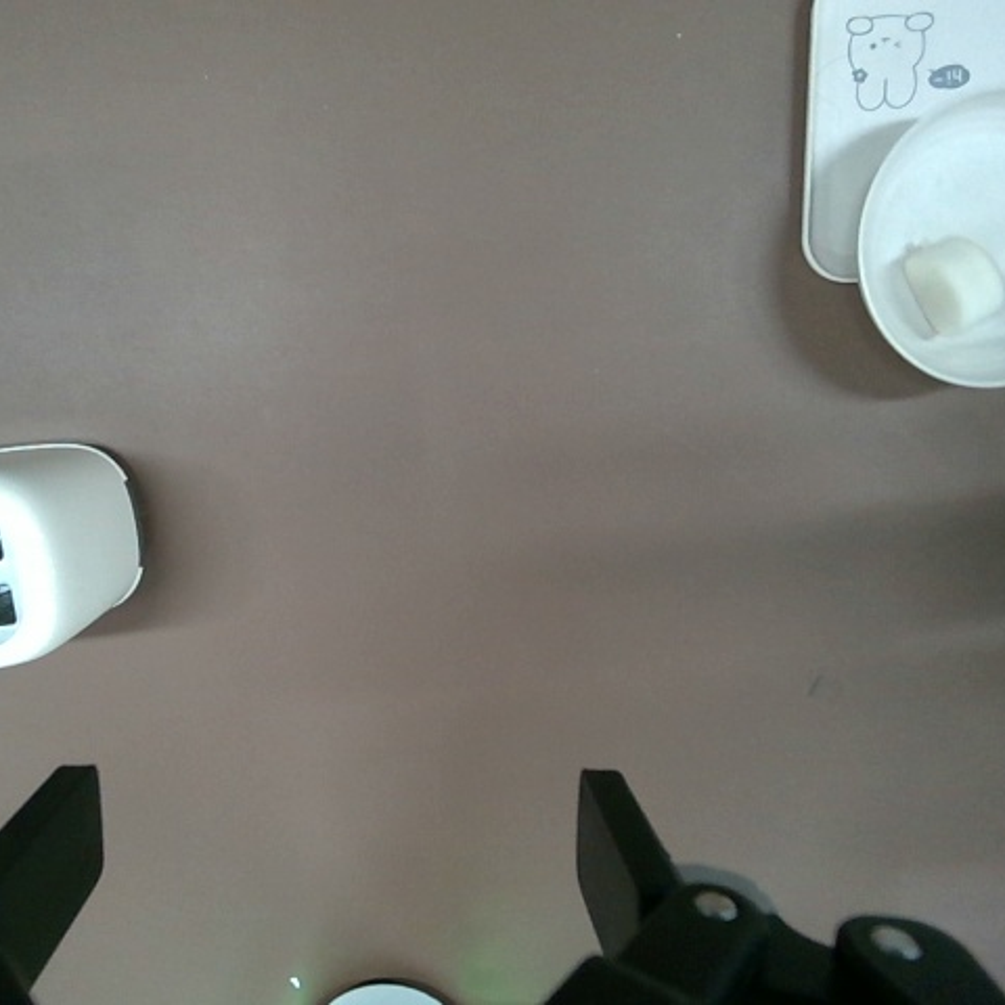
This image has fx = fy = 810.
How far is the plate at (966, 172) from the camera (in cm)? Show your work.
True size ≈ 19.7 cm
Edge pixels: (955, 105), (955, 384)
Apparent size = 384 − 105 = 279 px
Distance from the camera = focal length × true size ÷ apparent size = 810 × 19.7 ÷ 279 = 57.2 cm
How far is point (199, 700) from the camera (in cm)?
68.1
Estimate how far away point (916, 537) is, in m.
0.639
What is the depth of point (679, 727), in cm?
67.3
